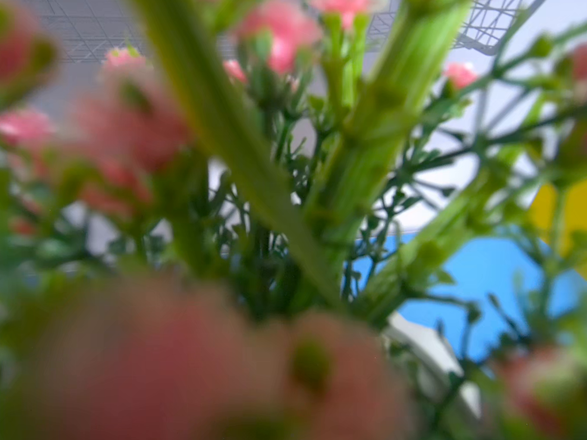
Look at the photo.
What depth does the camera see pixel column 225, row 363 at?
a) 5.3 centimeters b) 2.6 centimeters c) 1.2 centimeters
a
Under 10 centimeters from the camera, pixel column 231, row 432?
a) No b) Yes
b
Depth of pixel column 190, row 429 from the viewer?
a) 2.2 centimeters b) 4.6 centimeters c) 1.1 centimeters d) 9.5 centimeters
b
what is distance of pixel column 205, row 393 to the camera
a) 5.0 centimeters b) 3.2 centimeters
a
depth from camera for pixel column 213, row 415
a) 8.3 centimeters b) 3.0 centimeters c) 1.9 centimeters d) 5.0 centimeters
d
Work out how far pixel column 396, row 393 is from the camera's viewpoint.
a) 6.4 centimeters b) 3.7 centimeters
a
